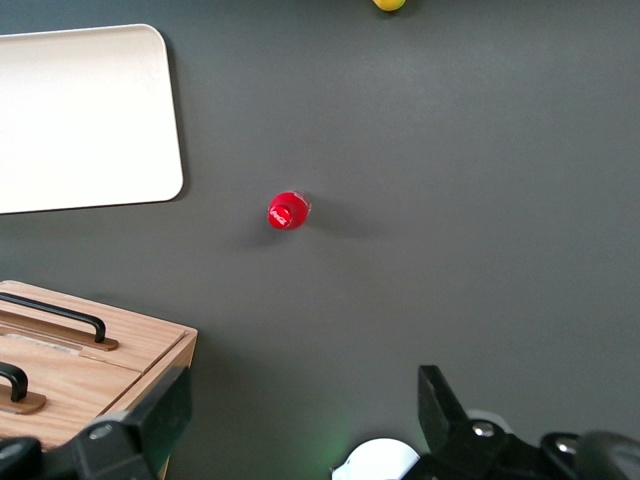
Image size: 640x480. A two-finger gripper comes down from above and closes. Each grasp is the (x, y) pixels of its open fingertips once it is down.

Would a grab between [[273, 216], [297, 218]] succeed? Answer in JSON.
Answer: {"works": false, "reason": "too_narrow"}

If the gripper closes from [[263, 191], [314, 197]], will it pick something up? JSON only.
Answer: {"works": false, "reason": "slips"}

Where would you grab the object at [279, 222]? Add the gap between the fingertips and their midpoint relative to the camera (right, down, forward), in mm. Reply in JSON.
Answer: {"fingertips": [[276, 192], [302, 232]], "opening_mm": 66, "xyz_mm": [-48, -38, 526]}

